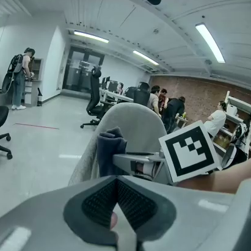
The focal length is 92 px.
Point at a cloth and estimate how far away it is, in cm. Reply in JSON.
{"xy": [109, 151], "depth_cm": 20.7}
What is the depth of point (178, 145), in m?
0.104
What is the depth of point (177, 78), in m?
3.343
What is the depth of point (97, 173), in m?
0.268
